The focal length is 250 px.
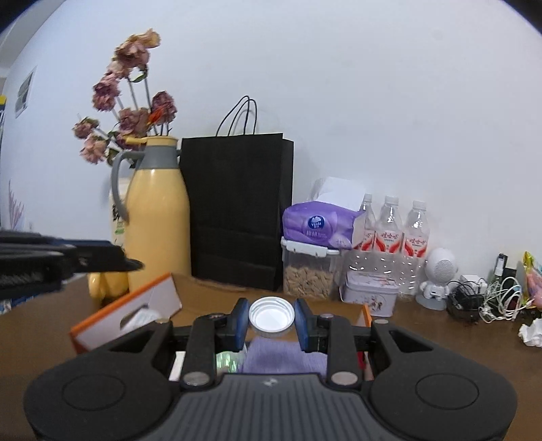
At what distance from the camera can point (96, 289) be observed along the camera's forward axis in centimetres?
37.9

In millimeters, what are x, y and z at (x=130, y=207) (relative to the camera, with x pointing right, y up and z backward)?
(-256, 68, -404)

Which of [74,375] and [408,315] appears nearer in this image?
[74,375]

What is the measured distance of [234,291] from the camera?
39.4 centimetres

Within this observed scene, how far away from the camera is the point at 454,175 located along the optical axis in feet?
1.517

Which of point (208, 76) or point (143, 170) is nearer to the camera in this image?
point (143, 170)

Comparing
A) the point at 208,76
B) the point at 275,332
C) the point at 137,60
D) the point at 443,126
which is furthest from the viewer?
the point at 208,76

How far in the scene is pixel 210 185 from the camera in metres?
0.527

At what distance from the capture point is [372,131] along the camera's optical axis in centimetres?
49.8

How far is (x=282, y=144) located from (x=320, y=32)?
1.190ft

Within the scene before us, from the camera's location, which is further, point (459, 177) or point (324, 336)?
point (459, 177)

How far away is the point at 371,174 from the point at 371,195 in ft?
0.181

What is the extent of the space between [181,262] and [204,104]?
0.433m

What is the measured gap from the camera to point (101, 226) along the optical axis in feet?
2.637

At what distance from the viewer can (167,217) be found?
0.429m

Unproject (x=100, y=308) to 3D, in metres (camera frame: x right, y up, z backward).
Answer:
(-0.328, -0.122, -0.391)

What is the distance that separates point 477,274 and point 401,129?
417 mm

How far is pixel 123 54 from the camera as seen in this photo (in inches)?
11.60

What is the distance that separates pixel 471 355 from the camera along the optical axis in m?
0.300

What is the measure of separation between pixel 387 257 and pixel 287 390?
519 millimetres

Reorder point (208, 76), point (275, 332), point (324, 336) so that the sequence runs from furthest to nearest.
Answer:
point (208, 76), point (275, 332), point (324, 336)

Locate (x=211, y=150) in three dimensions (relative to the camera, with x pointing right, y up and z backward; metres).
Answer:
(-0.130, 0.205, -0.511)

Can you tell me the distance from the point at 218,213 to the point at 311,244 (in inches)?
8.37
